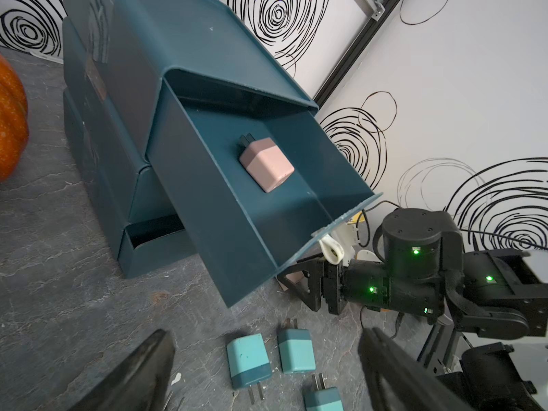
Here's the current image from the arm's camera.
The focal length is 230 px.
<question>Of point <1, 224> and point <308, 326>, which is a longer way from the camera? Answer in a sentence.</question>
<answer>Ranking point <1, 224> and point <308, 326> by depth, the farther comes out as point <308, 326>.</answer>
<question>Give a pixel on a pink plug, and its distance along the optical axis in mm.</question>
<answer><267, 163>, 231 millimetres</answer>
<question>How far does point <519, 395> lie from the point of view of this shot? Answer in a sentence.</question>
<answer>Point <519, 395> sits 308 millimetres from the camera.</answer>
